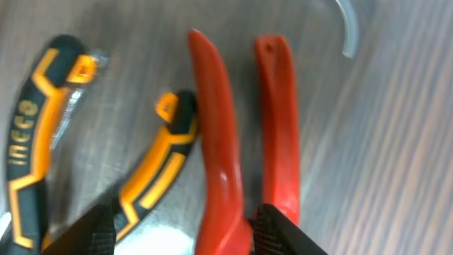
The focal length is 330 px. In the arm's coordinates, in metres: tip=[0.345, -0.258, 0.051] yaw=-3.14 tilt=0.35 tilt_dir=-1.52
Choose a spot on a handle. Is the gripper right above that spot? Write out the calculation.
Handle: at (144, 188)
Where the gripper would land: (187, 173)
Offset right in the picture: about -0.017 m
Offset up in the picture: about -0.005 m
Picture right, in the arm's axes = (cos(yaw), sin(yaw)) = (cos(-3.14), sin(-3.14)) = (-1.000, -0.002)
Picture up, in the arm's axes = (-sin(yaw), cos(yaw)) = (0.002, -1.000)
Move = offset right * picture right + offset up * picture up = -0.017 * (-1.000, -0.002) + (-0.005) * (0.002, -1.000) = (0.017, 0.005) m
New position = tip + move = (0.345, -0.258) + (0.017, 0.005) = (0.362, -0.253) m
Distance to move = sqrt(0.017^2 + 0.005^2) = 0.018 m
Lined up (within 0.02 m)? 0.018 < 0.02, so yes
